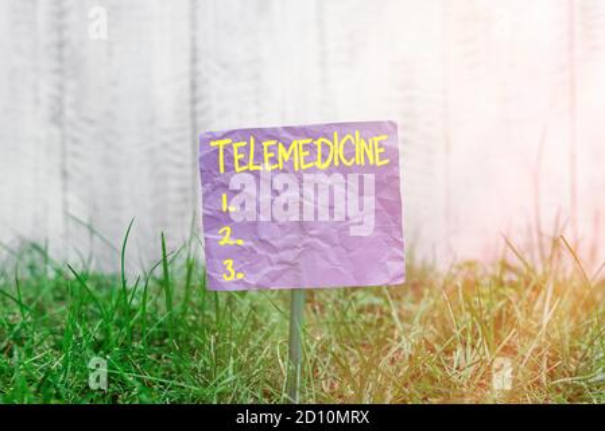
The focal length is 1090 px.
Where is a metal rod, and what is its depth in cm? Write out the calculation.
Position in the image: (295, 344)
Edge pixels: (294, 403), (298, 288)
Span in pixels = sqrt((298 - 294)**2 + (403 - 288)**2) = 115 px
Physical span ~ 6.3 cm
Distance = focal length * physical span / span in pixels = 1090 * 6.3 / 115 = 59.7 cm
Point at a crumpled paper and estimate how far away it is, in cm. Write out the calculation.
Position in the image: (299, 237)
Edge pixels: (202, 208), (402, 224)
Span in pixels = sqrt((402 - 202)**2 + (224 - 208)**2) = 201 px
Physical span ~ 10.9 cm
Distance = focal length * physical span / span in pixels = 1090 * 10.9 / 201 = 59.1 cm
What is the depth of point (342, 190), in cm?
59.9
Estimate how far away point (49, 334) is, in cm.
70.6
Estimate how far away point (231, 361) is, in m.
0.631
